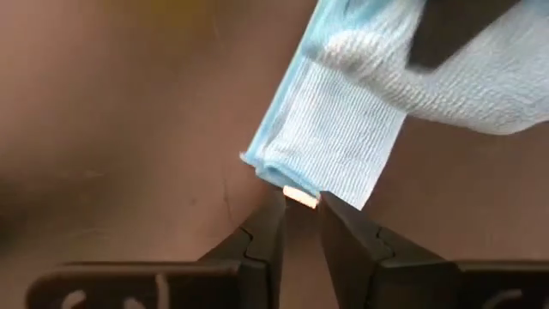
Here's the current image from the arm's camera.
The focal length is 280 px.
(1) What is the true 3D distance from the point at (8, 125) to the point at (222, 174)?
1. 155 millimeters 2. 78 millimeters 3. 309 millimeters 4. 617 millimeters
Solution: 1.
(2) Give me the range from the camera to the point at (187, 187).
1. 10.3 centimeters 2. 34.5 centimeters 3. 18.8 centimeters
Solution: 3.
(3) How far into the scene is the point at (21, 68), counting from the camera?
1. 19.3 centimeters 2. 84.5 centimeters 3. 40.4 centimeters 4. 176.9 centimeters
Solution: 1.
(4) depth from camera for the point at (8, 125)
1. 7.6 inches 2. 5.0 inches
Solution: 1.
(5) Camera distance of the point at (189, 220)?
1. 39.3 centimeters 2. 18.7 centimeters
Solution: 2.
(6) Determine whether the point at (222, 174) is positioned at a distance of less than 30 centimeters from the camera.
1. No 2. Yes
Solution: 2.
